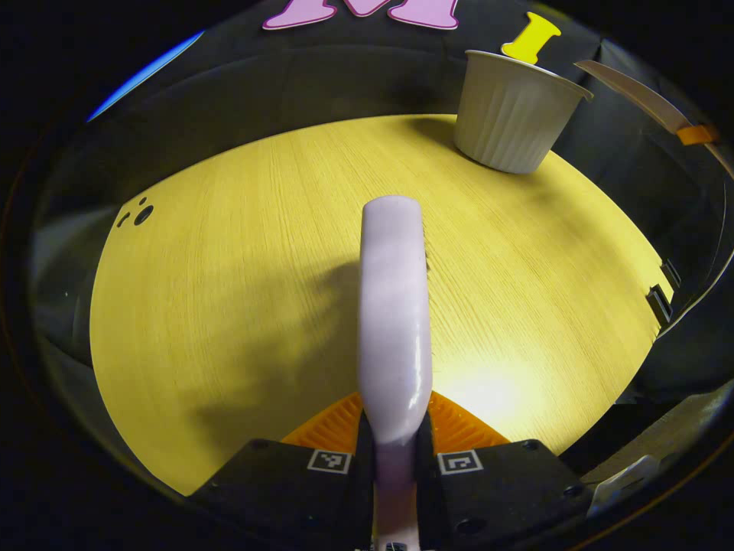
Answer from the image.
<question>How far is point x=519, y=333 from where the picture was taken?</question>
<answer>19.9 cm</answer>
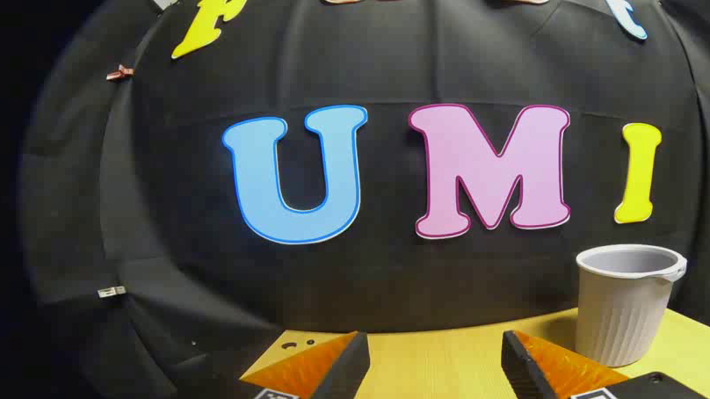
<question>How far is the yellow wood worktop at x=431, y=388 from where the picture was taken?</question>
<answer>39.1 cm</answer>
